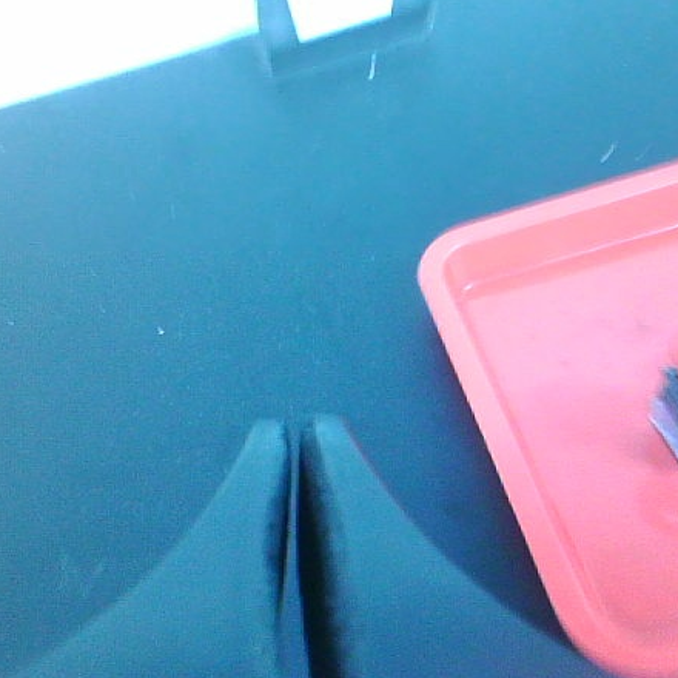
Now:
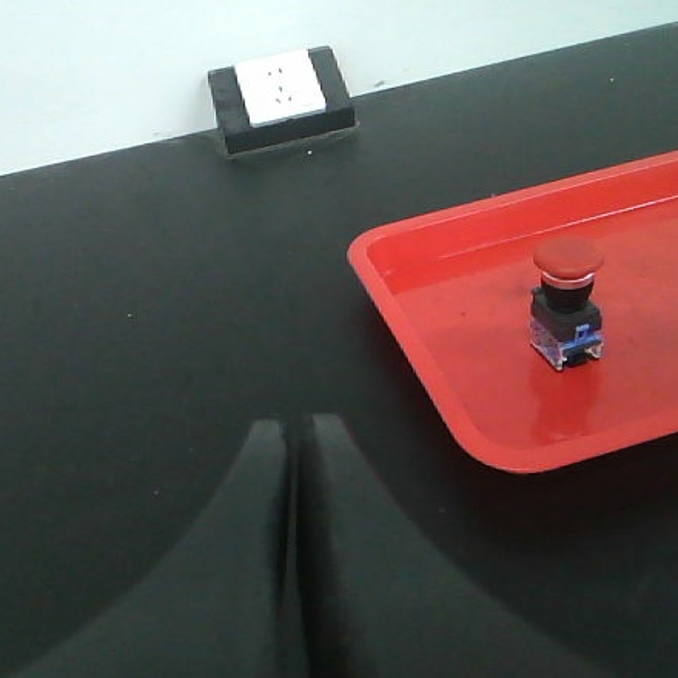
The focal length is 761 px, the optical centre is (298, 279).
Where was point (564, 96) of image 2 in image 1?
out of view
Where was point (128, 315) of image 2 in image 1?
[159, 331]
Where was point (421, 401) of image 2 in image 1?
[509, 505]
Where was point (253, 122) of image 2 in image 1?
[301, 37]
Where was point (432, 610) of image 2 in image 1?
on the gripper
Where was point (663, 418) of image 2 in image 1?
out of view
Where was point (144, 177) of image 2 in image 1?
[175, 111]
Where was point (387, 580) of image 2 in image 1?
on the gripper
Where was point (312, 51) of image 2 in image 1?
out of view
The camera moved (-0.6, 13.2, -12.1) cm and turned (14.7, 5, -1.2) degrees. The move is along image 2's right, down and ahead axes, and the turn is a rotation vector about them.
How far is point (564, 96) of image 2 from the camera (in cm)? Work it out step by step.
In image 1: out of view, so can't triangulate
Estimated depth ≈ 82.3 cm
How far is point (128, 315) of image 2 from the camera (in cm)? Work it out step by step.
In image 1: (159, 331)
Lens distortion: small
Corrected for the turn = (159, 331) rotated by (-14.7, -5, 1.2) degrees = (76, 535)
Shift in y = 535 - 315 = 220 px
Pixels from centre = 535 - 279 = 256 px
Depth = (focal length * move down - pixels from centre * move ahead) / shift = (761 * 13.2 - 256 * (-12.1)) / 220 = (10045.2 - (-3097.6)) / 220 = 13142.8 / 220 = 59.7 cm
